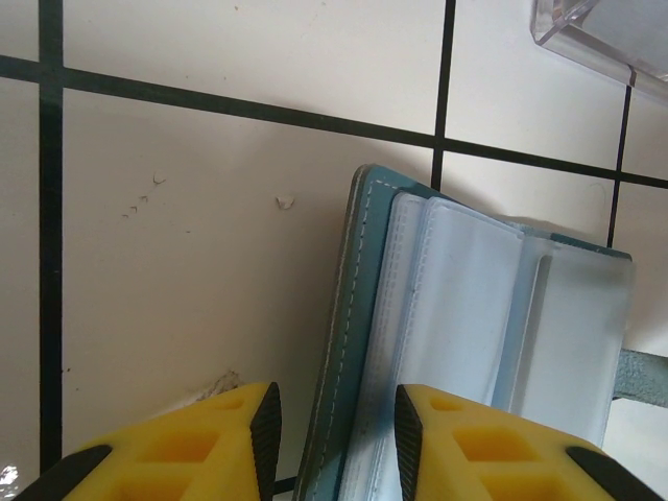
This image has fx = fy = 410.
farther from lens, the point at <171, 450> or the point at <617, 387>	The point at <617, 387>.
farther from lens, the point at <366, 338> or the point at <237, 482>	The point at <366, 338>.
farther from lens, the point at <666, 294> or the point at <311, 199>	The point at <666, 294>.
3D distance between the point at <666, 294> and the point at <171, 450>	23.6 cm.
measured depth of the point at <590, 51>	15.0 cm.
